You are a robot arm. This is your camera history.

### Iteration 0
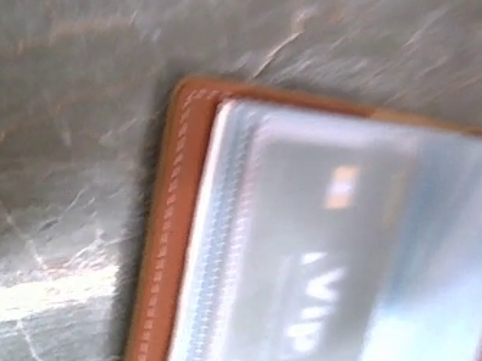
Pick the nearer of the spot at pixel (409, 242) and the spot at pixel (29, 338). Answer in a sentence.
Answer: Between the spot at pixel (409, 242) and the spot at pixel (29, 338), the one that comes first in depth is the spot at pixel (29, 338).
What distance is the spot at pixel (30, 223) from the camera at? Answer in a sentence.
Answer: The spot at pixel (30, 223) is at a depth of 4.4 inches.
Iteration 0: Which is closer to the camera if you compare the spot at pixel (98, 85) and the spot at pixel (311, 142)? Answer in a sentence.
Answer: Comparing the spot at pixel (98, 85) with the spot at pixel (311, 142), the nearer to the camera is the spot at pixel (98, 85).
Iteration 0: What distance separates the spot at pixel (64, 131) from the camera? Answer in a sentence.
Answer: Relative to the camera, the spot at pixel (64, 131) sits at a depth of 4.4 inches.

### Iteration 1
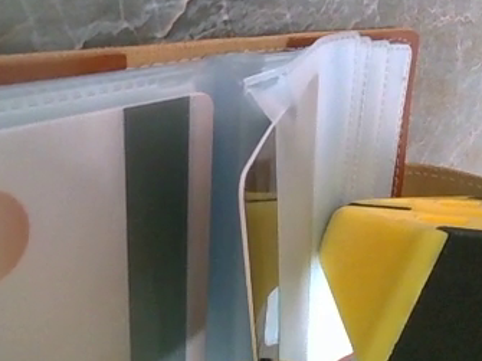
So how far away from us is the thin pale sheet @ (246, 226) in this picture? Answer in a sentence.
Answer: Judging by eye, the thin pale sheet @ (246, 226) is 4.1 inches from the camera.
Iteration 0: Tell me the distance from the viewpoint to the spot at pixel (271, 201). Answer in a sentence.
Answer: Measured from the camera, the spot at pixel (271, 201) is 5.1 inches away.
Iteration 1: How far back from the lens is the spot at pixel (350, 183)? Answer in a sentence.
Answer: Judging by eye, the spot at pixel (350, 183) is 5.7 inches from the camera.
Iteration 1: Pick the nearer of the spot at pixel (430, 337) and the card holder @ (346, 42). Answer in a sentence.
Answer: The nearer to the camera, of the spot at pixel (430, 337) and the card holder @ (346, 42), is the spot at pixel (430, 337).
